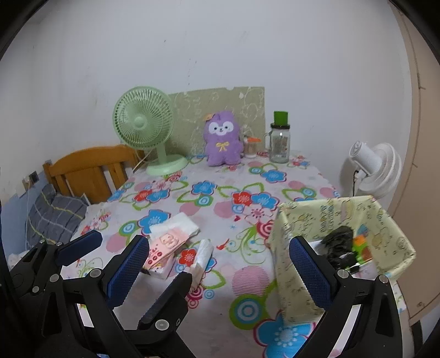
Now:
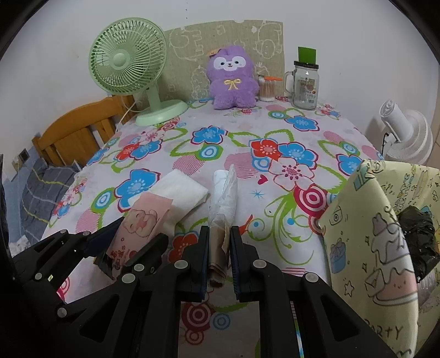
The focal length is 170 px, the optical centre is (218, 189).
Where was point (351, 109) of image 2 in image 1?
[324, 154]
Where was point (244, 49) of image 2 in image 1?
[233, 113]
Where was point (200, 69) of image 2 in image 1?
[198, 129]
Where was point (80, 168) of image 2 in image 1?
[90, 201]
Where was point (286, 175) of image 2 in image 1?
[253, 215]
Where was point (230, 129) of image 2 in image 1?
[219, 183]
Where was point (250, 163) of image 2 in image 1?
[230, 208]
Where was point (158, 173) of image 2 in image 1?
[169, 213]
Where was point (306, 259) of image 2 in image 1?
[261, 261]
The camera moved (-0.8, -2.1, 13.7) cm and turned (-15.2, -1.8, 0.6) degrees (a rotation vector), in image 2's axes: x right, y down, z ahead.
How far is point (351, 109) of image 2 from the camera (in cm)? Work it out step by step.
Same point in image 1: (324, 154)
Lens distortion: too large to triangulate
Estimated depth ≈ 47.2 cm
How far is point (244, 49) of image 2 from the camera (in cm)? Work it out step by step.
Same point in image 1: (233, 113)
Lens distortion: too large to triangulate
Estimated depth ≈ 40.0 cm
